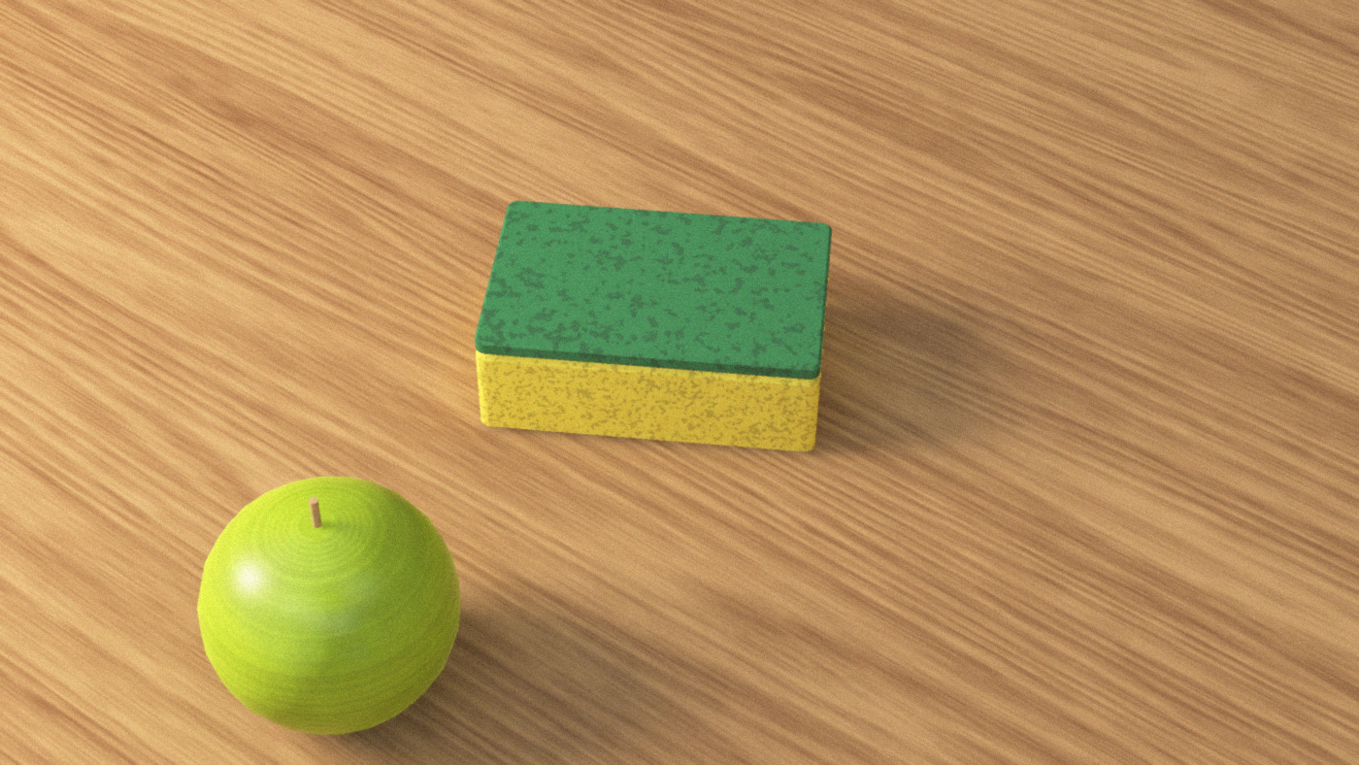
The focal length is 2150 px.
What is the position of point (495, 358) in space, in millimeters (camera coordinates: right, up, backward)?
(-60, 8, -699)

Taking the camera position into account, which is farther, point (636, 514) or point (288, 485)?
point (636, 514)

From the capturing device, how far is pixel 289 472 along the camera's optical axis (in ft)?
2.323

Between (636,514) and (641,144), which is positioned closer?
(636,514)

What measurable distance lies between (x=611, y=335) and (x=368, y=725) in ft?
0.511

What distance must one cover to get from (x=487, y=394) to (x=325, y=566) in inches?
5.22

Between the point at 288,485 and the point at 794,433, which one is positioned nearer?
the point at 288,485

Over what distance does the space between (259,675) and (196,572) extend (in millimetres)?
93

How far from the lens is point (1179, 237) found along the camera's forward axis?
0.796 meters

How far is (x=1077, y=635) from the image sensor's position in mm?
662

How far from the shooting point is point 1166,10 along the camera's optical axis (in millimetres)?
900

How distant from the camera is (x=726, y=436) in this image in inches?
28.05

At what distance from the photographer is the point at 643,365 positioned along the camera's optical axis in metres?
0.693

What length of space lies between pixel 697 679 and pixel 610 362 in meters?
0.110

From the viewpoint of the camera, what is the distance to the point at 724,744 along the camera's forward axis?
0.632 meters

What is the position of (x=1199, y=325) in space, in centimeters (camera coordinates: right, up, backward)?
(18.4, 2.0, -76.2)

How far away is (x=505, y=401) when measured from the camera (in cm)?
71.2
